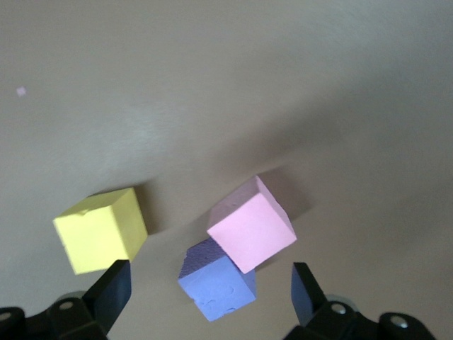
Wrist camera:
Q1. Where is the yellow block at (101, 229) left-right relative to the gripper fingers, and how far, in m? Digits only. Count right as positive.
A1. -0.111

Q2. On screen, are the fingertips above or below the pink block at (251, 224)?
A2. below

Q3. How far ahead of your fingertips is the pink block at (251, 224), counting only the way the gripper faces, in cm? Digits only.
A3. 9.6

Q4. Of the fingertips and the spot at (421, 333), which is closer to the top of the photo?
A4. the fingertips

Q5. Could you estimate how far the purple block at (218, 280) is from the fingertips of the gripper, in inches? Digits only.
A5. 4.8

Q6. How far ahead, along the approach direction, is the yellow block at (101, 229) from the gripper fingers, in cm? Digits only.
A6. 9.7

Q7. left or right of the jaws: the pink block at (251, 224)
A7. right

